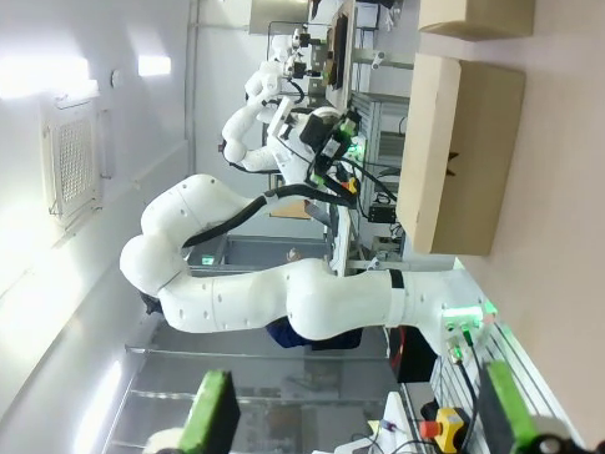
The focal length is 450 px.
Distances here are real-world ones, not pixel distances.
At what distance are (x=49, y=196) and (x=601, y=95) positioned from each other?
2.74 metres

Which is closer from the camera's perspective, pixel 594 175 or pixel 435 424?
pixel 594 175

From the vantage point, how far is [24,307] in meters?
2.16

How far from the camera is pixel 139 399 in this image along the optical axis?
11.744 feet

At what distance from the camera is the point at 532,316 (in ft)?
1.41

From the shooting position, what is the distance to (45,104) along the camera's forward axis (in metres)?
2.27

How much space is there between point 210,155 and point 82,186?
307.0cm

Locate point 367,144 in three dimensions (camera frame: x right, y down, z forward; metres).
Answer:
(0.330, -0.430, 2.272)

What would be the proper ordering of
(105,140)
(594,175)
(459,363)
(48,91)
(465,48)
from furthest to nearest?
(105,140) → (48,91) → (459,363) → (465,48) → (594,175)

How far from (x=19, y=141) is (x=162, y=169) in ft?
8.39

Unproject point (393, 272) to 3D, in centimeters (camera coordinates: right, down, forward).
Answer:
(17.7, 8.8, 85.8)

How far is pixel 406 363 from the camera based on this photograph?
228.3 cm

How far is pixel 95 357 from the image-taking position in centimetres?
314.6

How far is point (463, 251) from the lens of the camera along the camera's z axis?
54.2 cm

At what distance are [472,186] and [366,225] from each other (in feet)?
7.19

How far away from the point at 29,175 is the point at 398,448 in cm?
231.5

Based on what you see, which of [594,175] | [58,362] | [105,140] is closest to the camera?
[594,175]

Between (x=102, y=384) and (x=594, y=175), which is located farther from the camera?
(x=102, y=384)

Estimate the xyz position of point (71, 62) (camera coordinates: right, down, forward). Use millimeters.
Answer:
(-1505, -1081, 2531)

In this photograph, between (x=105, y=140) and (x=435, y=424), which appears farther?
(x=105, y=140)

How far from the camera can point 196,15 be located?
516.8cm

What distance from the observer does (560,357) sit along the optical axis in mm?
365

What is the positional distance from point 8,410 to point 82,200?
1471 millimetres
